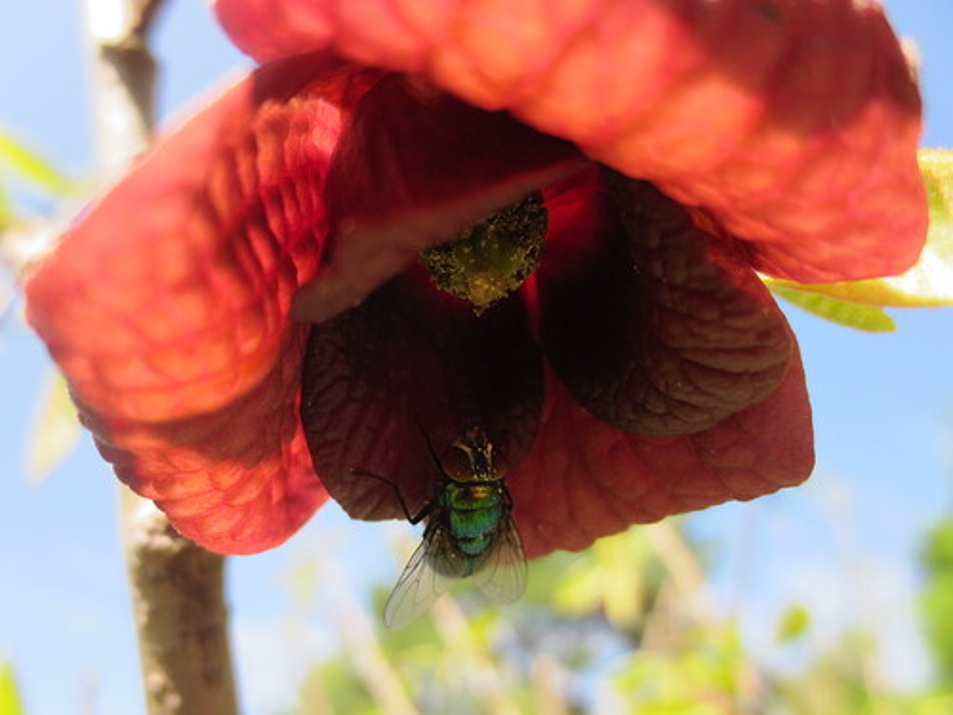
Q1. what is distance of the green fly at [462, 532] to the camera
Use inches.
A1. Estimated at 3.2 in.

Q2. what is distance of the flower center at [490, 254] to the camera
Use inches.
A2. Estimated at 2.8 in.

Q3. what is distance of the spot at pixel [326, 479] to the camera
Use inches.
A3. Estimated at 2.8 in.

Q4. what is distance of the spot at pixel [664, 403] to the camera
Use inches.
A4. Estimated at 2.8 in.

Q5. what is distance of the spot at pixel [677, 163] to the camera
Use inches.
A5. Estimated at 2.3 in.

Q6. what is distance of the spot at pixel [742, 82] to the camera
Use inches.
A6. Estimated at 2.2 in.

